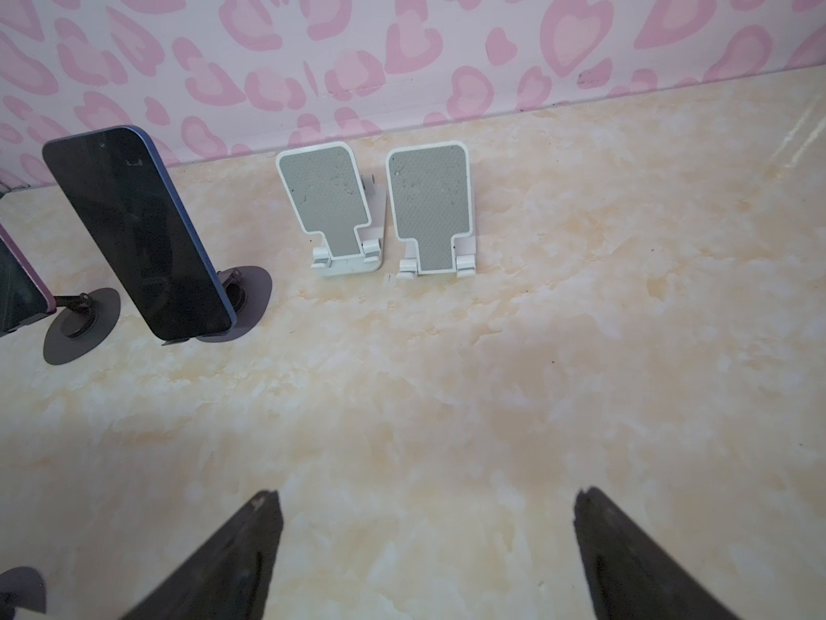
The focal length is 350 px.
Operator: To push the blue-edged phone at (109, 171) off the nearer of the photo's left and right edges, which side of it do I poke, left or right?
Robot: right
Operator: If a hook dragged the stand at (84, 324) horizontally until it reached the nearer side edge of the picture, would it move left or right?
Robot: left
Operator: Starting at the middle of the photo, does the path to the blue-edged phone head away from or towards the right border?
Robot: away from
